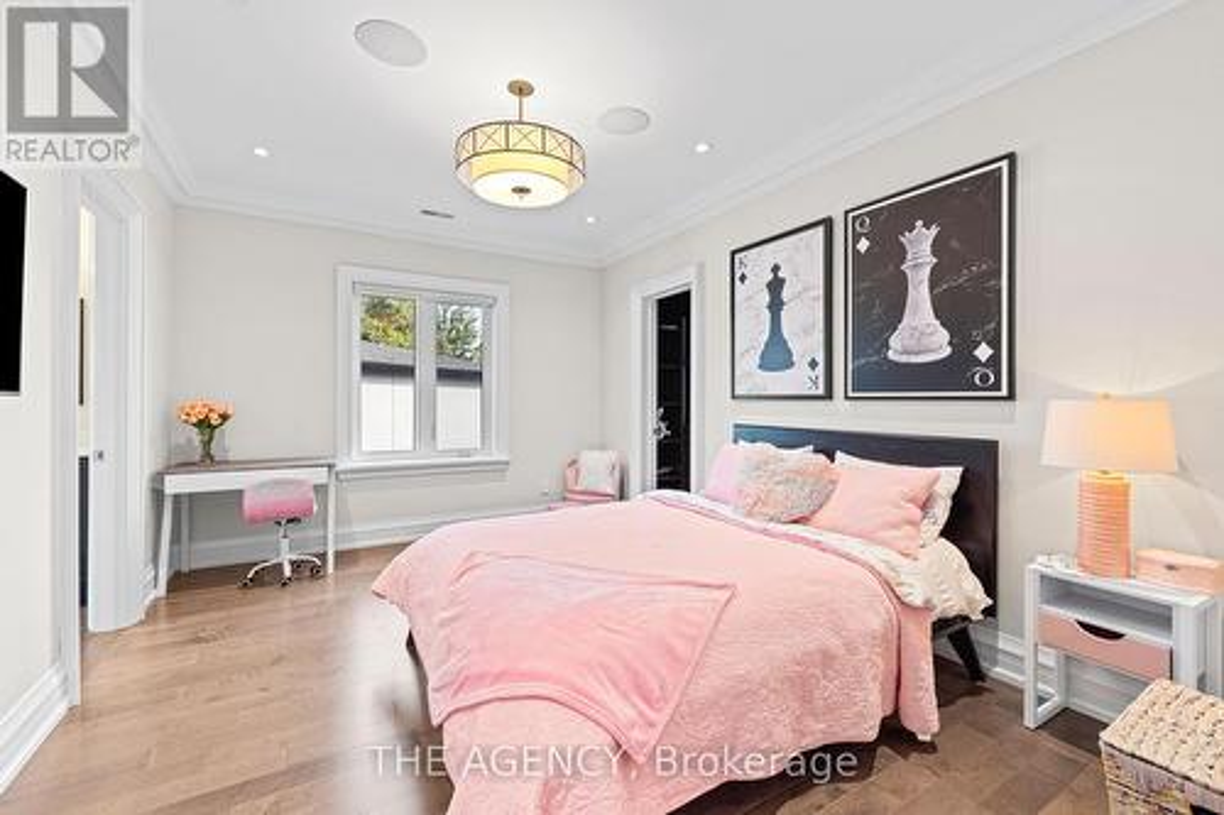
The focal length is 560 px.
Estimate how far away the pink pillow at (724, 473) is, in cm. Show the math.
Opposite edges: (730, 443), (718, 502)
Actual size ≈ 35.4 cm
Size in pixels = √((730 − 718)² + (502 − 443)²) = 60 px
Distance from the camera = focal length × actual size / size in pixels = 560 × 35.4 / 60 = 330.4 cm
